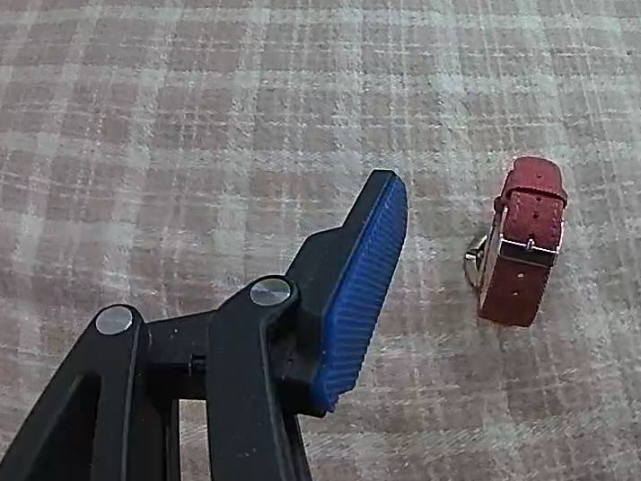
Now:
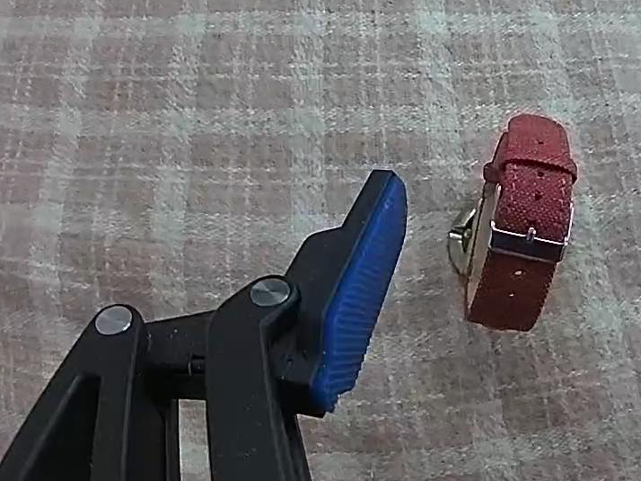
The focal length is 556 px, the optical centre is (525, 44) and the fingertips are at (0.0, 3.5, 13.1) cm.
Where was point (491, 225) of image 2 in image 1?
[499, 241]
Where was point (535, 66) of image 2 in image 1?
[537, 119]
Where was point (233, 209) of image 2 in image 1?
[286, 232]
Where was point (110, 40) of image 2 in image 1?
[175, 89]
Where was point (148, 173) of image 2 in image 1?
[212, 201]
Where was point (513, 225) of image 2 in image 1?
[516, 236]
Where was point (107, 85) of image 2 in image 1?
[173, 127]
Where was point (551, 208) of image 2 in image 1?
[547, 225]
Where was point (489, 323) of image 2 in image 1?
[497, 319]
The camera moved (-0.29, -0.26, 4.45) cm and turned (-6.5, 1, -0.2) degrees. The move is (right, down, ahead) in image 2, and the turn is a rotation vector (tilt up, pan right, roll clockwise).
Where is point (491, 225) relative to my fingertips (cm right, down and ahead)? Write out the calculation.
Match in image 1: (499, 241)
Lens distortion: small
Without the rotation = (499, 241) rotated by (6.5, -1, 0.2) degrees = (490, 173)
Disparity in y = 173 - 225 = -52 px
Pixels from centre = 173 - 44 = 129 px
Depth = (focal length · move down - pixels from centre · move ahead) / disparity = (556 · (-0.26) - 129 · 4.45) / (-52) = (-144.56 - 574.05) / (-52) = -718.61 / (-52) = 13.8 cm
Right of the camera ≈ -0.9 cm
Down from the camera ≈ 4.7 cm
From the fingertips = (right, down, depth) - fingertips = (-0.9, 4.7, 13.8) - (0.0, 3.5, 13.1) = (-0.9, 1.2, 0.7) cm
Between the fingers? maybe
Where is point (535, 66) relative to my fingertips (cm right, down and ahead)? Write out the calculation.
Match in image 1: (537, 119)
Lens distortion: too large to triangulate
Depth by eye ≈ 22.2 cm
Right of the camera = (x - centre x) · depth / focal length = (535 - 525) · 22.2 / 556 = 0.4 cm
Down from the camera = (y - centre y) · depth / focal length = (66 - 44) · 22.2 / 556 = 0.9 cm
From the fingertips = (right, down, depth) - fingertips = (0.4, 0.9, 22.2) - (0.0, 3.5, 13.1) = (0.4, -2.6, 9.1) cm
Between the fingers? no
